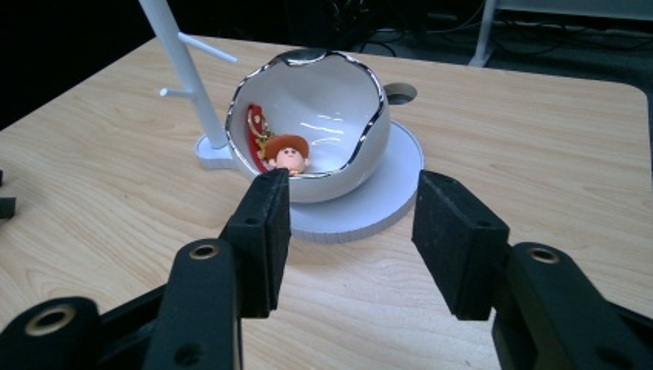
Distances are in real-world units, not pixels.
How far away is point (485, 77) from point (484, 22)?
1.251m

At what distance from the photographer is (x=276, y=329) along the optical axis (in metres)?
0.244

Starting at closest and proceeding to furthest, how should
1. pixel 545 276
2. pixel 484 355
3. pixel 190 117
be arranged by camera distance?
pixel 545 276 → pixel 484 355 → pixel 190 117

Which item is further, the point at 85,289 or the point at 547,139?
the point at 547,139

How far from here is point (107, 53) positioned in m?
0.926

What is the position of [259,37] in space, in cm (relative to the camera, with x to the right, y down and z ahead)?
(-33.1, -73.3, 166.7)

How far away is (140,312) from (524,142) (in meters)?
0.358

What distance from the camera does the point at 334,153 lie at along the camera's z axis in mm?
322

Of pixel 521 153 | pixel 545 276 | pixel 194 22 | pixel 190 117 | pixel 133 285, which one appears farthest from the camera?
pixel 194 22

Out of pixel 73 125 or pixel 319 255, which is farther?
pixel 73 125

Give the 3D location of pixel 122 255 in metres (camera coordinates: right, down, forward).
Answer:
(-0.191, 0.066, 0.313)

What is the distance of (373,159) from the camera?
0.258m

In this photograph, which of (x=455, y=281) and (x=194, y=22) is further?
(x=194, y=22)

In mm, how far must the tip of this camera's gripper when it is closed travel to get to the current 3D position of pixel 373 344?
155

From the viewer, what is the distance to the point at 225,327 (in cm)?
5.2

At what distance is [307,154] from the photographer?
0.313 meters

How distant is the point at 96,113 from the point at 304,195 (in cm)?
43.2

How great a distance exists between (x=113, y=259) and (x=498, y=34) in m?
1.979

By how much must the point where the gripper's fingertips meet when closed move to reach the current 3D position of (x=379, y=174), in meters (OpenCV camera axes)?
(0.041, -0.016, 0.200)

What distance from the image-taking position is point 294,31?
65.72 inches

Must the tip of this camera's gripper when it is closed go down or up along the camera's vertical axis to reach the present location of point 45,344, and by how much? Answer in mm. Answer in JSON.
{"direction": "down", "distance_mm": 17}

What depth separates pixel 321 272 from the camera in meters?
0.269

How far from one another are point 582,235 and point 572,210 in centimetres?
2.4

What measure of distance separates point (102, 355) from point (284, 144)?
0.253 m

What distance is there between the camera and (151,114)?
0.475m

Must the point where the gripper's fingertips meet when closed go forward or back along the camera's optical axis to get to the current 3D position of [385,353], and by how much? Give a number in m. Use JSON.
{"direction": "forward", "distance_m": 0.109}

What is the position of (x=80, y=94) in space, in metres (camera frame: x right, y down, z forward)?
(-0.410, -0.150, 0.556)
